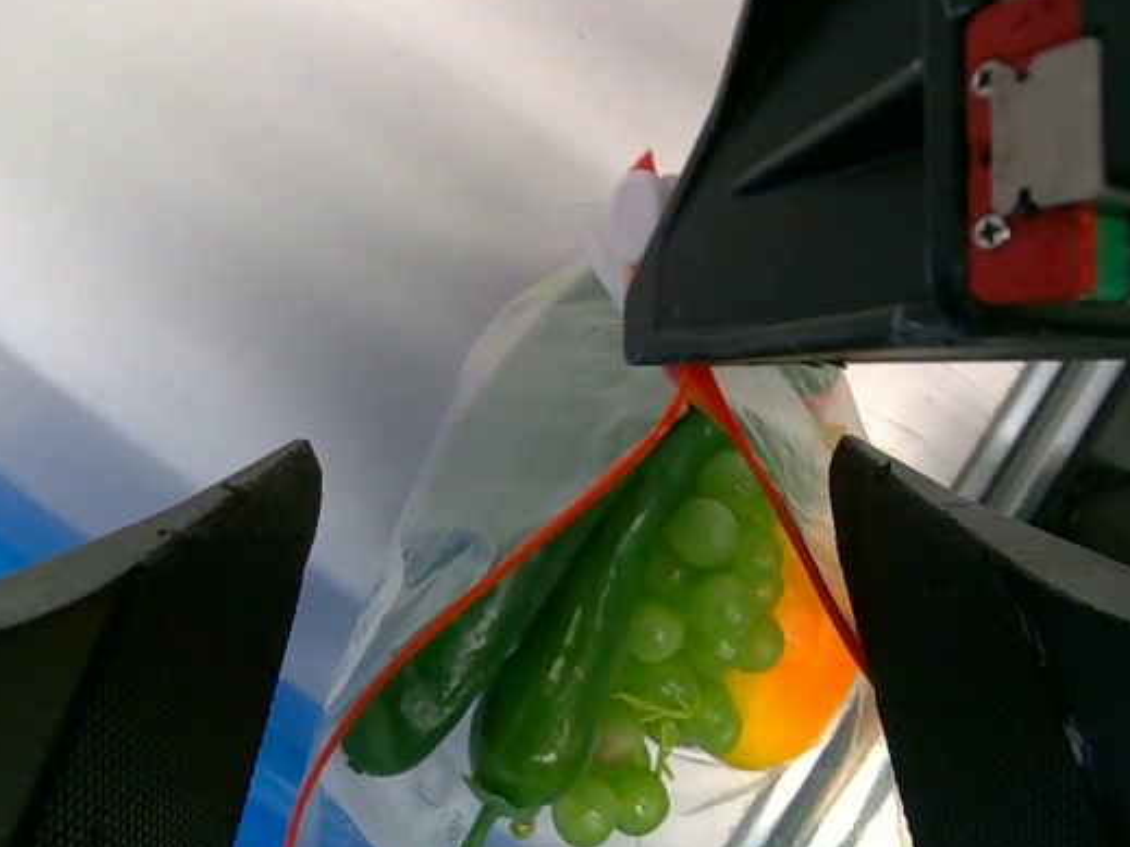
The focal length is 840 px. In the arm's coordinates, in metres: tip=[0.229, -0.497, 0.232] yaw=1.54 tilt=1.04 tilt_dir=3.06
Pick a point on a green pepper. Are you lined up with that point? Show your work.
Green pepper: pixel (534, 732)
Spot straight below the gripper: (530, 474)
Gap right in the picture ≈ -0.002 m
Gap up in the picture ≈ -0.068 m
Picture right, in the arm's axes = (cos(yaw), sin(yaw)) = (cos(1.54), sin(1.54)) = (0.031, 1.000)
Picture up, in the arm's axes = (-sin(yaw), cos(yaw)) = (-1.000, 0.031)
Move = gap right * picture right + gap up * picture up = -0.002 * (0.031, 1.000) + (-0.068) * (-1.000, 0.031) = (0.068, -0.004) m
Target = tip + move = (0.229, -0.497) + (0.068, -0.004) = (0.297, -0.501) m
Length of the move = sqrt(0.068^2 + (-0.004)^2) = 0.068 m
Lined up (within 0.02 m)? 0.068 >= 0.02, so no
